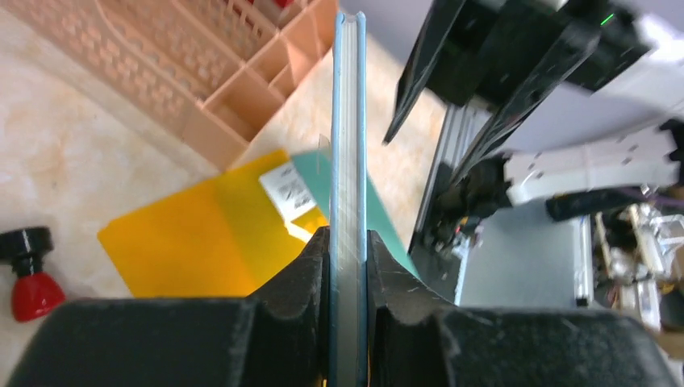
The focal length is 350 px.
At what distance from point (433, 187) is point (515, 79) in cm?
41.2

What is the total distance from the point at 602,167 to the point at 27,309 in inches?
25.09

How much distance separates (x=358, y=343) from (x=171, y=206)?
36.3 cm

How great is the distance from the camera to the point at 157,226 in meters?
0.38

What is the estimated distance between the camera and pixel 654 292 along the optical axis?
9.009 feet

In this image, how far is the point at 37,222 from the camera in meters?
0.33

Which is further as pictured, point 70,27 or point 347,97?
point 70,27

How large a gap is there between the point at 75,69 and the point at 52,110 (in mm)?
56

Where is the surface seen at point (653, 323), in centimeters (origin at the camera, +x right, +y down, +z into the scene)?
(230.9, 98.2, 260.2)

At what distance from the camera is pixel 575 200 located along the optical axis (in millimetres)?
835

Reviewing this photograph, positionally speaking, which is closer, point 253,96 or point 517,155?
point 253,96

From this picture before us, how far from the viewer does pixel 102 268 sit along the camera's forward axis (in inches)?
13.56

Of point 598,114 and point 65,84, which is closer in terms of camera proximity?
point 65,84

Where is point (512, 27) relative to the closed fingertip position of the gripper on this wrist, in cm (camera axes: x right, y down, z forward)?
(11.3, -13.3, 8.8)

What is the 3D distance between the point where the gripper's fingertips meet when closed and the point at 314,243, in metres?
0.03

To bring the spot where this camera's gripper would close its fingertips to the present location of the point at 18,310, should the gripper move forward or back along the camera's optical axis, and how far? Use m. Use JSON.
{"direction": "forward", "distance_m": 0.133}

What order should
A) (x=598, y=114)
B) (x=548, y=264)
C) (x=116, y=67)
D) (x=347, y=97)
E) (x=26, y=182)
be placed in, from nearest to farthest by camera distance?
(x=347, y=97), (x=26, y=182), (x=116, y=67), (x=598, y=114), (x=548, y=264)

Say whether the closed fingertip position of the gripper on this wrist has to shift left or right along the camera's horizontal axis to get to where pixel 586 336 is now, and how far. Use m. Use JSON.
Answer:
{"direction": "right", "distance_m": 0.022}

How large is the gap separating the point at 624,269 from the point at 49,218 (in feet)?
10.46

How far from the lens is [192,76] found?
45.4cm

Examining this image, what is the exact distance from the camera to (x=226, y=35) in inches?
19.28

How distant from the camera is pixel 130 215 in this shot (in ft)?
1.22

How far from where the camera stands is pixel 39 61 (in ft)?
1.21

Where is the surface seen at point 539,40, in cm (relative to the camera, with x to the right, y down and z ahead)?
(13.0, -10.4, 23.5)

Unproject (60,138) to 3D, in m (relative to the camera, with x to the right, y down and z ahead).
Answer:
(-0.298, -0.058, 0.358)

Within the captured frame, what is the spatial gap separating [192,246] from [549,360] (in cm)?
41.8

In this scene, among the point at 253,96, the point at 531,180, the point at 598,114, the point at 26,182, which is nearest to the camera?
the point at 26,182
